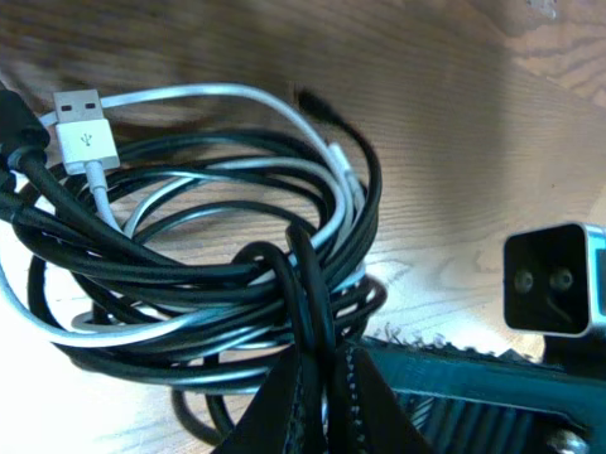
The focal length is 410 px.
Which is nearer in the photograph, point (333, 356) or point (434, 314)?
point (333, 356)

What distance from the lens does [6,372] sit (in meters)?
0.174

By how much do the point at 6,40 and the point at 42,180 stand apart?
0.182 feet

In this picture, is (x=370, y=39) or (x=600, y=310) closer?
(x=600, y=310)

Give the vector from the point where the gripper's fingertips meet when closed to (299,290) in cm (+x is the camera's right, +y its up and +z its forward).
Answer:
(-0.5, 1.9, 0.0)

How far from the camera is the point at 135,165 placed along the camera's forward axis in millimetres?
159

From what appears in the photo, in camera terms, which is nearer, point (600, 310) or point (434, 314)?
point (600, 310)

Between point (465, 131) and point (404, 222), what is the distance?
0.275 feet

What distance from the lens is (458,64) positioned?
26.4 cm

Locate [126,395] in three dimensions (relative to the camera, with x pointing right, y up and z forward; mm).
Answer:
(-92, -88, 219)

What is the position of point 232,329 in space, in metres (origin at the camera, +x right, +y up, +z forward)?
(-0.018, -0.026, 0.106)

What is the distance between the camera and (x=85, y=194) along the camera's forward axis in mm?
119

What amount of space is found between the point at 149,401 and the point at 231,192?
5.09 inches

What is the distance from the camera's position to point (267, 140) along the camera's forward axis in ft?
0.602

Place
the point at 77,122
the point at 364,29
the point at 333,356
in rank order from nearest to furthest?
the point at 333,356, the point at 77,122, the point at 364,29

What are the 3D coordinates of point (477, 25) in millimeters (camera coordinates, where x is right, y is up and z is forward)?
(113, 131, 258)

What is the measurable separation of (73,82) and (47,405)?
0.146 m

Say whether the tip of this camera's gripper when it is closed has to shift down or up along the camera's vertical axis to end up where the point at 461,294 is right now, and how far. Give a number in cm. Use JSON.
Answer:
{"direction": "down", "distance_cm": 4.5}

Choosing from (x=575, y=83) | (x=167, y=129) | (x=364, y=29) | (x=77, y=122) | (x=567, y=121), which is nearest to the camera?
(x=77, y=122)

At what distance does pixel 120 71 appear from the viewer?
0.147m

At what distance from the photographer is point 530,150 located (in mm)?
402

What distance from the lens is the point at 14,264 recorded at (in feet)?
0.510

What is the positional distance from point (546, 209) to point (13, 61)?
0.568 meters

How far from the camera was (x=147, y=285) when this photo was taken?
10.6 cm

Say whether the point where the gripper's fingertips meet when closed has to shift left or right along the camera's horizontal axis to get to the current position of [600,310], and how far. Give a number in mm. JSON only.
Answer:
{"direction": "right", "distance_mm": 94}

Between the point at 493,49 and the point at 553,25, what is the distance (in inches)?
3.38

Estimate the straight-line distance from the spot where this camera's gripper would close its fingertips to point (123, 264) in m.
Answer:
0.057
